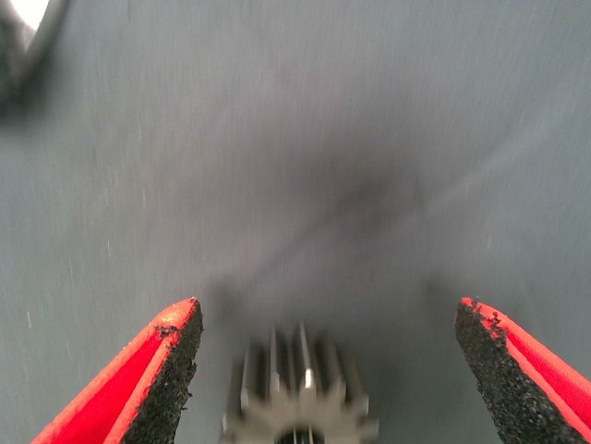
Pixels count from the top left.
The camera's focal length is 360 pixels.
How far is the larger gear at 297,397 from me, looking through this camera? A rough figure will do. Tell me briefly. Answer: It's 10 centimeters away.
How far off is the surface at 290,180 from whoever took this picture? A rough figure will do. Tell me briefly. Answer: Roughly 12 centimeters.
the depth at the surface at 83,276? A rough figure will do. Tell me briefly. Answer: That's 12 centimeters.
what depth is the surface at 325,240 at
A rough figure will do. Tell me briefly. Answer: I'd say 12 centimeters.
Looking at this photo, what's the depth of the surface at 120,120? A rough figure will do. Tell me briefly. Answer: Roughly 11 centimeters.
How distant is the larger gear at 297,397 from the surface at 300,63? A rough figure will do. Tell me briefly. Answer: Best guess: 10 centimeters.
Using depth, how far is the surface at 120,120 from the surface at 456,244? A rough figure will do. Tell me briefly. Answer: They're about 12 centimeters apart.
From this vantage point, how far off is the surface at 300,63? A rough figure will do. Tell me briefly. Answer: Roughly 11 centimeters.
